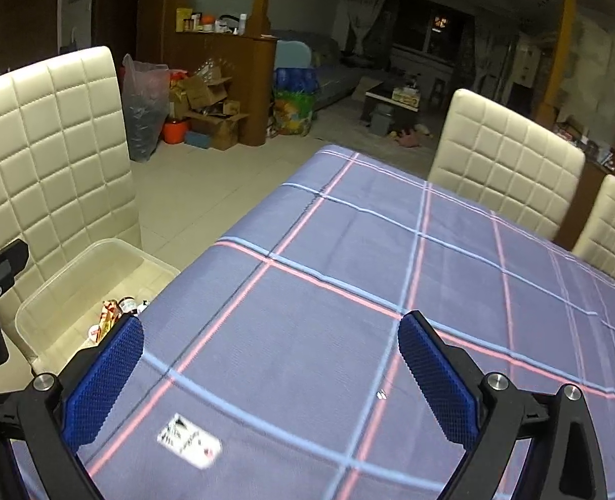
Query: Can you tell how far the spot at (110, 83) is from the camera?
(a) 40.2cm (b) 87.4cm
Result: a
Query: which one is more distant the purple plaid tablecloth @ (373, 262) or the white label scrap @ (189, 439)
(a) the purple plaid tablecloth (b) the white label scrap
Result: a
Query: Give me the depth of the spot at (466, 64).
(a) 436.4cm (b) 202.9cm
Result: a
Query: checking depth order, the spot at (462, 112) or the spot at (122, 8) nearer the camera?
(a) the spot at (122, 8) (b) the spot at (462, 112)
Result: b
Query: Is the spot at (238, 9) further away from the camera than the spot at (78, 246)?
(a) Yes (b) No
Result: a
Query: Could you estimate how far the spot at (119, 246) is from the camera?
(a) 138.4cm (b) 50.6cm (c) 83.7cm (d) 229.0cm
Result: b
